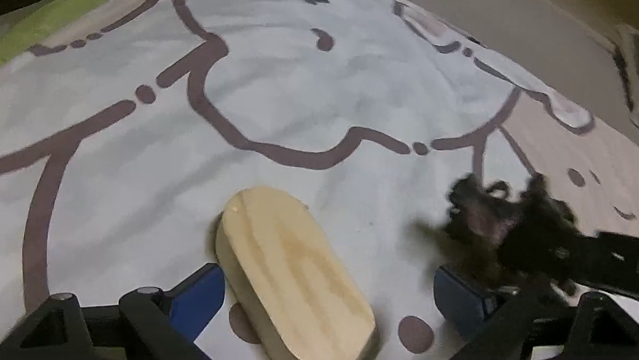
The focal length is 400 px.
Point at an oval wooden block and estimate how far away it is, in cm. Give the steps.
Pixel: (297, 284)
Opposite edges: (245, 313), (336, 255)
Size in pixels = sqrt((336 - 245)^2 + (313 - 255)^2) = 108 px
Physical size ≈ 4.6 cm
Depth = focal length * physical size / size in pixels = 400 * 4.6 / 108 = 17.0 cm
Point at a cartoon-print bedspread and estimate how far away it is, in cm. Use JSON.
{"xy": [278, 88], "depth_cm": 26.7}
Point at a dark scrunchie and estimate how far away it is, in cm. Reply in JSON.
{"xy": [501, 221], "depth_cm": 17.5}
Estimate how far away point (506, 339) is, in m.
0.074
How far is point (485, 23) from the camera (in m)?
0.580
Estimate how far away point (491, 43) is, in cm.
51.9
